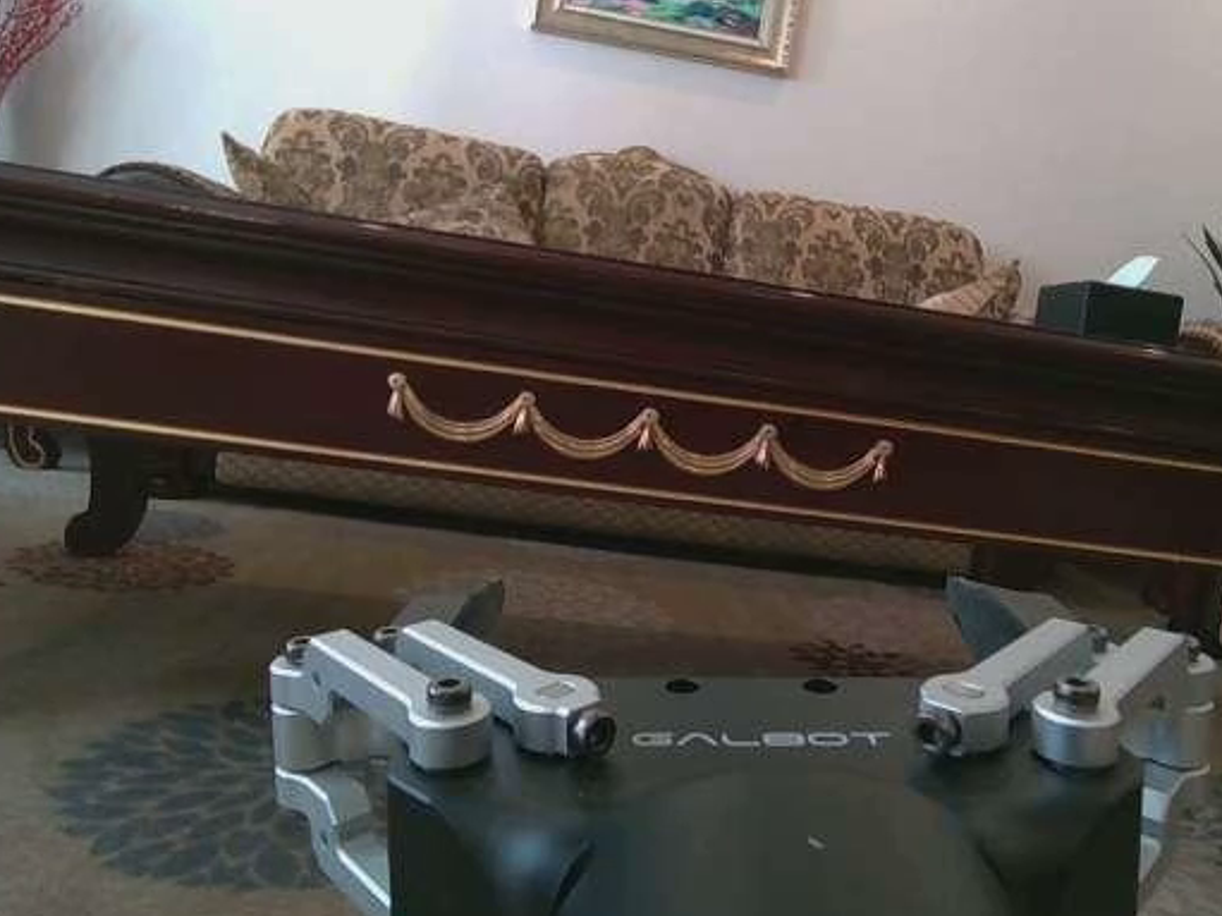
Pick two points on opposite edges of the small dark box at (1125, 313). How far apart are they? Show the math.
True size ≈ 16.4 cm
Endpoints: (1040, 301), (1179, 321)
Size in pixels = sqrt((1179 - 1040)^2 + (321 - 301)^2) = 140 px
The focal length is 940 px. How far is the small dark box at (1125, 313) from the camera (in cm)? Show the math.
Distance from the camera = focal length * true size / size in pixels = 940 * 16.4 / 140 = 110.1 cm
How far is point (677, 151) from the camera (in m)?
2.903
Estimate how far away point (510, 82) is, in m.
2.831
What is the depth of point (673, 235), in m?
2.605
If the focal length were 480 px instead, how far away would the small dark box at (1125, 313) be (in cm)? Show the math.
Distance from the camera = focal length * true size / size in pixels = 480 * 16.4 / 140 = 56.2 cm
